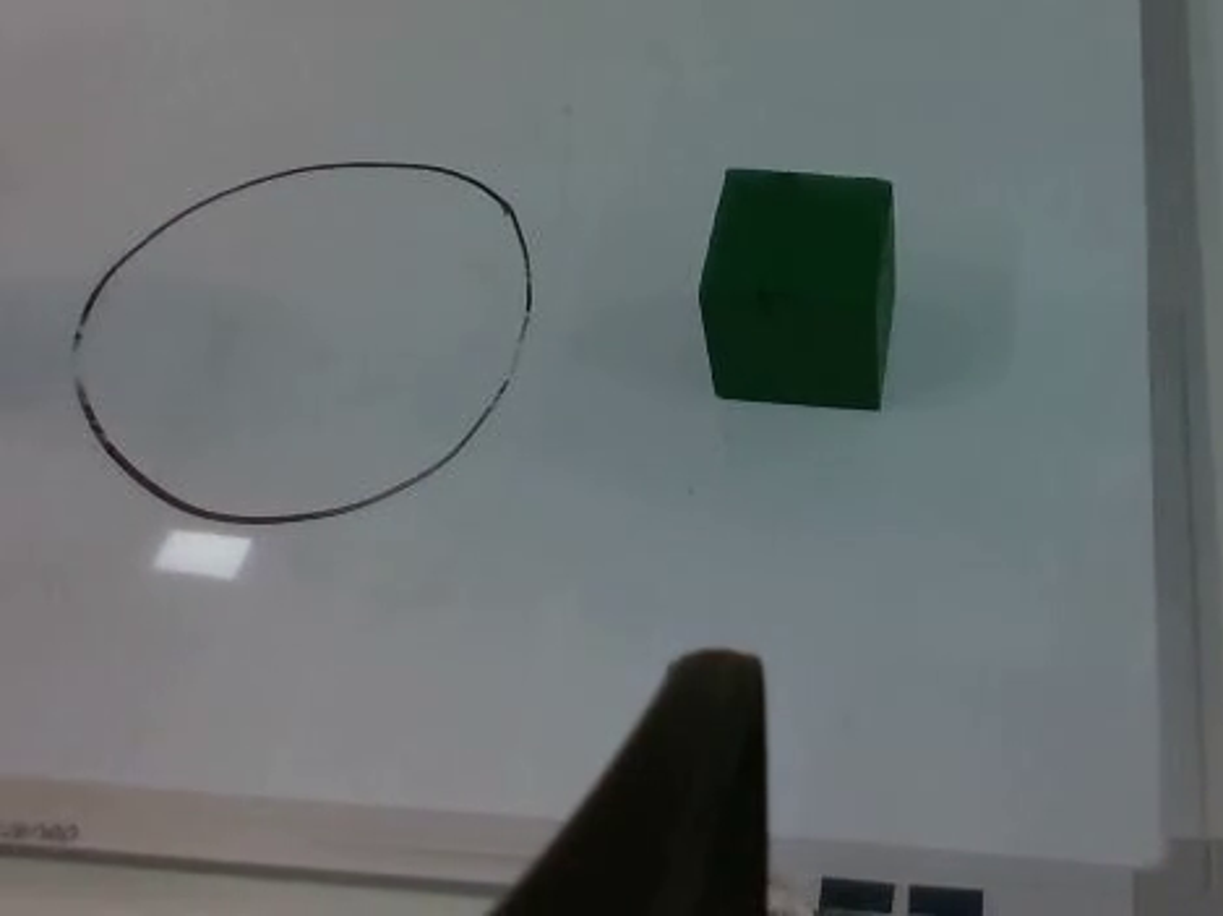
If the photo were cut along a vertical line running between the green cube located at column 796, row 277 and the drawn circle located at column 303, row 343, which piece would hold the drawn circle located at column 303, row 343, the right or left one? left
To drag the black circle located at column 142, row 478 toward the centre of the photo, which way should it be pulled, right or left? right
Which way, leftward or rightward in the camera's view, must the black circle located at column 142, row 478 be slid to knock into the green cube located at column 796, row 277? rightward
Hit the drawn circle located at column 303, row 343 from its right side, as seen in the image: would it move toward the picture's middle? no
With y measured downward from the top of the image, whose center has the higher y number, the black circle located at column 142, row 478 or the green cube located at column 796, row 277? the black circle
